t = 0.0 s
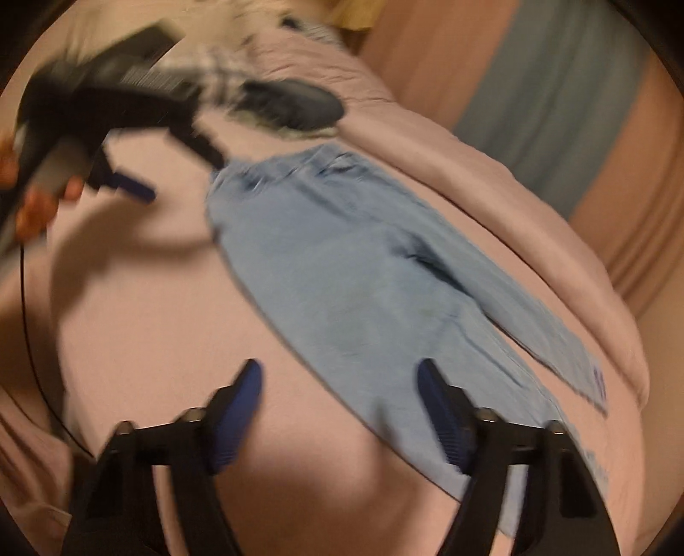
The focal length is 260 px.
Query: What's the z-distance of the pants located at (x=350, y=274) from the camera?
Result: Approximately 0.234 meters.
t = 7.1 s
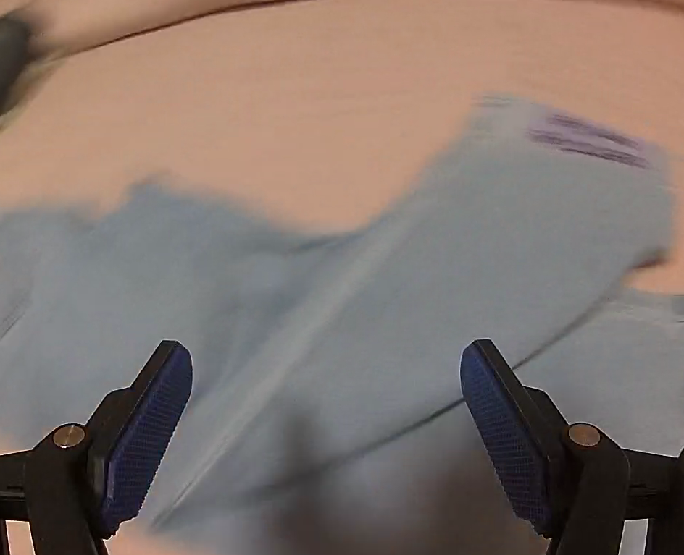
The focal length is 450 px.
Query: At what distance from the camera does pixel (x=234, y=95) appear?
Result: Approximately 0.369 meters.
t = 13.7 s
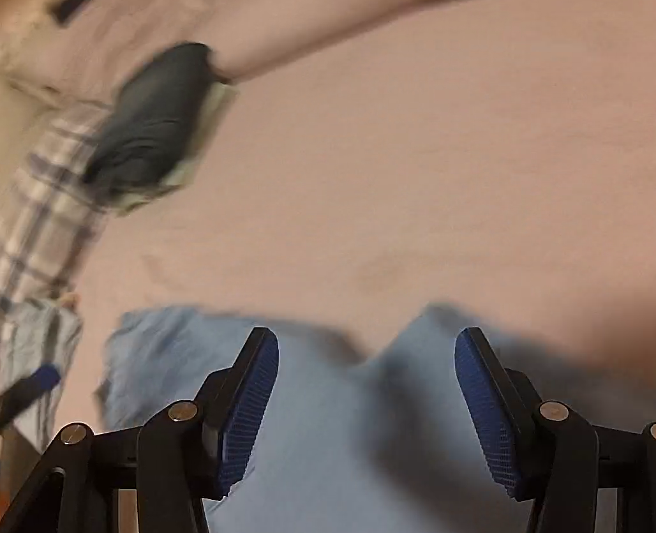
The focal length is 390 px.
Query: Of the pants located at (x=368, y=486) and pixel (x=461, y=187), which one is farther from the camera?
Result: Pixel (x=461, y=187).
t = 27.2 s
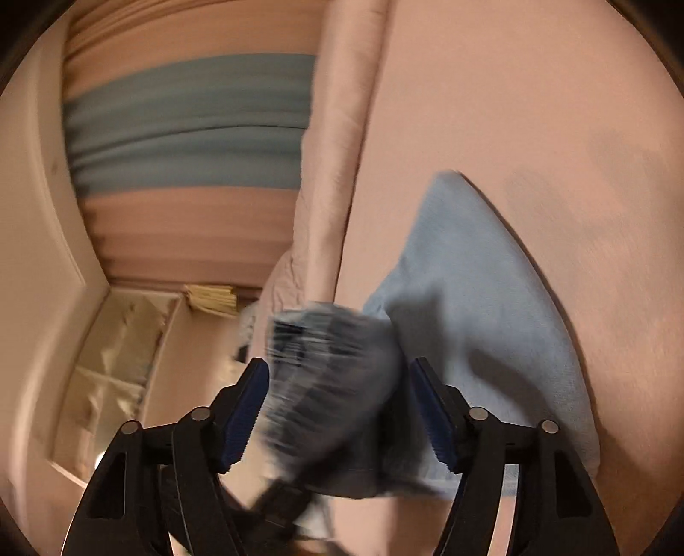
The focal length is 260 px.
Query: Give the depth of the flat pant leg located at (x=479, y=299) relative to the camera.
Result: Approximately 0.119 meters.
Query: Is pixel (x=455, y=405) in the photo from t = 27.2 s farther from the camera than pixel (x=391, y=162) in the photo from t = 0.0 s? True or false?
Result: False.
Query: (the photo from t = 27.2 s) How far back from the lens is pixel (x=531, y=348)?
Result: Approximately 0.082 meters.
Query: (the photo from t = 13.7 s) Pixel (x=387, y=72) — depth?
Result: Approximately 0.326 meters.
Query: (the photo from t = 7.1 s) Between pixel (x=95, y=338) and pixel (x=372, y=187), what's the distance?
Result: Approximately 0.197 meters.
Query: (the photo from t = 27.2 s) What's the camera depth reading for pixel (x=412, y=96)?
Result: Approximately 0.197 meters.
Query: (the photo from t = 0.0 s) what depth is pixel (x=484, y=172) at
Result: Approximately 0.771 meters.
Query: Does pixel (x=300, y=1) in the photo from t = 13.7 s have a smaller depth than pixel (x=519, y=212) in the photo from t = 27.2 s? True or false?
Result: False.
